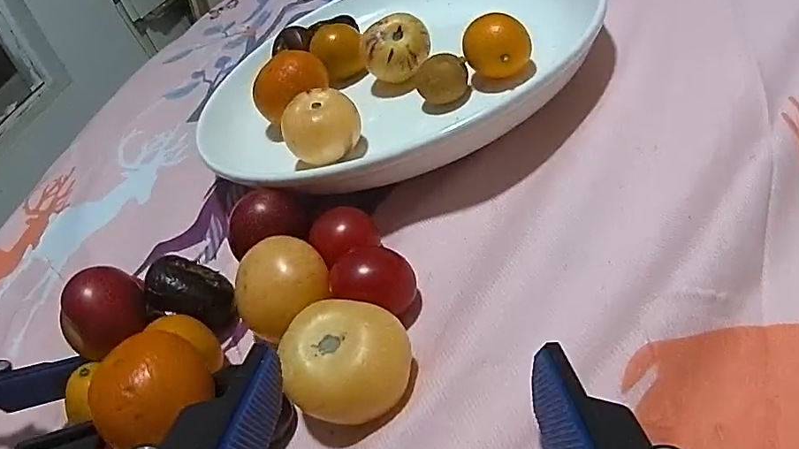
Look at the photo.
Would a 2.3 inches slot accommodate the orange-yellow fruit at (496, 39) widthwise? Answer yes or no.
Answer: yes
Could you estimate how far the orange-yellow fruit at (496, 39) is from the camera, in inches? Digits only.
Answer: 10.3
